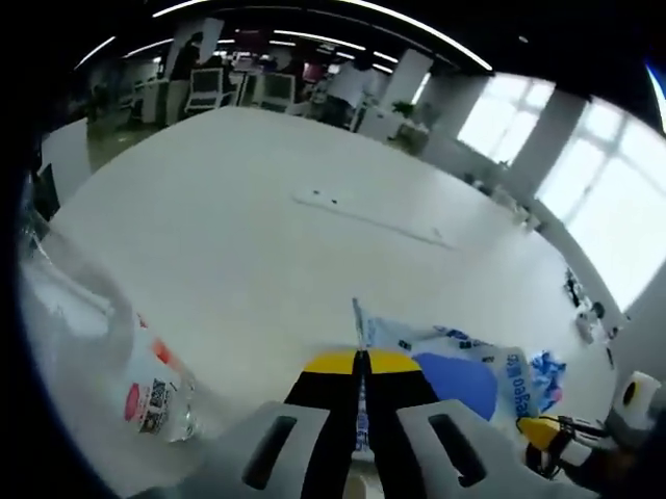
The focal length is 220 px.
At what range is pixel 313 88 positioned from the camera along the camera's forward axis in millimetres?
2095

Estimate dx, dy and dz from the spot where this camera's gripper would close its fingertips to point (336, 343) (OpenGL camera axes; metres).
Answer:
(-0.014, -0.025, -0.057)

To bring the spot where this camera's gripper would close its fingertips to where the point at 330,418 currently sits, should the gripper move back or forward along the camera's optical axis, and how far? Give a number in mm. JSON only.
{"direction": "back", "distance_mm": 68}

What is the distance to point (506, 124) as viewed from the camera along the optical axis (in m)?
2.419

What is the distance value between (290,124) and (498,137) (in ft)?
11.519

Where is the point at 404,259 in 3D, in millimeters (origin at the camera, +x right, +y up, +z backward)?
(68, -4, -303)

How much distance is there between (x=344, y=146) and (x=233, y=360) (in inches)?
24.16

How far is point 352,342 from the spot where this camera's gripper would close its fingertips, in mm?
68

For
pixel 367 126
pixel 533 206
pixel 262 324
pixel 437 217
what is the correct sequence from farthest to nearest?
pixel 367 126
pixel 533 206
pixel 437 217
pixel 262 324

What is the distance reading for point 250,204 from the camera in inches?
10.42

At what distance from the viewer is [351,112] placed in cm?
227.9

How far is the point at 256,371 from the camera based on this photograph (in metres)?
0.138

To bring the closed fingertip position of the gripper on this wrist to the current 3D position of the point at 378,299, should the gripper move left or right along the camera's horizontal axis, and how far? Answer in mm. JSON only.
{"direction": "right", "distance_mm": 27}

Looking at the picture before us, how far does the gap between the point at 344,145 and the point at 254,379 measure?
0.632 metres

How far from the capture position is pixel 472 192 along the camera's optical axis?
2.787 ft

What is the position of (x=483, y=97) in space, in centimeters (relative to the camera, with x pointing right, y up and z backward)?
(244.9, 305.9, -286.2)

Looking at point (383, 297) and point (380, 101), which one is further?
point (380, 101)

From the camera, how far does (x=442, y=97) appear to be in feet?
13.665

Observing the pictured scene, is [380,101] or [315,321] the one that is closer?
[315,321]

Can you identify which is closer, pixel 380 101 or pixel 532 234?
pixel 532 234

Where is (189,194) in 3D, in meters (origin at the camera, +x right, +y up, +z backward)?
(-0.229, 0.086, -0.233)

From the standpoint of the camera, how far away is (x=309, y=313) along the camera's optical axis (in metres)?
0.193

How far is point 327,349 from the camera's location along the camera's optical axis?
0.173 metres

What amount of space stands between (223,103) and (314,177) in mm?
2637

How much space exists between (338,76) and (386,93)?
3246mm

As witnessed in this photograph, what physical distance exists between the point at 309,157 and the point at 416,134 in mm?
3343

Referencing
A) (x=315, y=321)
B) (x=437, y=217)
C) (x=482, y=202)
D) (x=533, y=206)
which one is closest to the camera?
(x=315, y=321)
